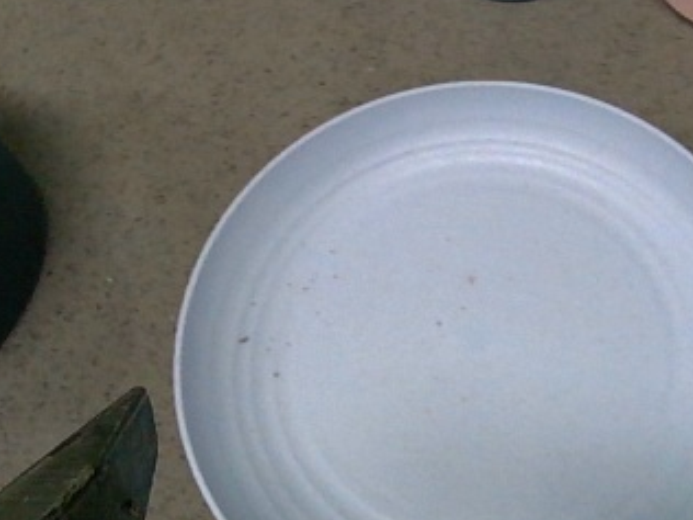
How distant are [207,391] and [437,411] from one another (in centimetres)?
8.6

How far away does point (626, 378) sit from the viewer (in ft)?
1.04

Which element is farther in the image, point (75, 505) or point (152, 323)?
point (152, 323)

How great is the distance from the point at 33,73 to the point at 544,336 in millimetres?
307

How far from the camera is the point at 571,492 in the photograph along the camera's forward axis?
11.95 inches

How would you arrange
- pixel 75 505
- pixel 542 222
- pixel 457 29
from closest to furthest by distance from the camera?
pixel 75 505 < pixel 542 222 < pixel 457 29

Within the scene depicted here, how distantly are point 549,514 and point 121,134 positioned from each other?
270mm

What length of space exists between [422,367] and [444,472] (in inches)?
1.63

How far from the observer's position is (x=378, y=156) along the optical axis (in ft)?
1.25

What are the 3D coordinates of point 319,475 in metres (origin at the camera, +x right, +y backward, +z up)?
(-0.009, -0.324, -0.078)

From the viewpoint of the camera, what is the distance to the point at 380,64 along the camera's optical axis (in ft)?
1.41

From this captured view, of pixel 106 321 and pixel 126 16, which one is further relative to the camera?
pixel 126 16

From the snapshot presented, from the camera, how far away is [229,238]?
0.36m

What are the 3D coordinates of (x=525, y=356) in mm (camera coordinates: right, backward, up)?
(68, -331, -37)

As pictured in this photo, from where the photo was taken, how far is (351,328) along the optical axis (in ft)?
1.15

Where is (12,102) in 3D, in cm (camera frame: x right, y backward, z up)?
(-17.2, -46.2, 8.2)

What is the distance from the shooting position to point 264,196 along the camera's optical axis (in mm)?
365

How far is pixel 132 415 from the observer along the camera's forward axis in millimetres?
96

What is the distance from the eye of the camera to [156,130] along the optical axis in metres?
0.43

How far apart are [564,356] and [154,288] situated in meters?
0.18

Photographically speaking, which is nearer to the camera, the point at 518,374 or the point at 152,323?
the point at 518,374

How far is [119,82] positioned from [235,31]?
6.5 cm

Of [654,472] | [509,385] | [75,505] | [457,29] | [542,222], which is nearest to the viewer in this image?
[75,505]
